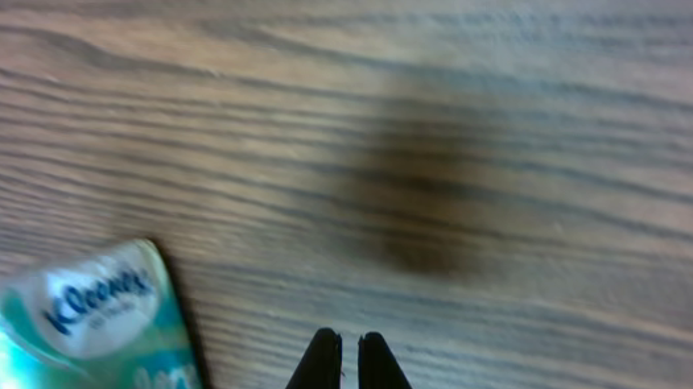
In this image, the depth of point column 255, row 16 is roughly 0.125 metres.
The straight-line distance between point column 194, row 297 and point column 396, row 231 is 0.070 metres.
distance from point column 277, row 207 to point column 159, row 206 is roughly 0.040 metres
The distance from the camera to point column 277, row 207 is 0.130 metres.
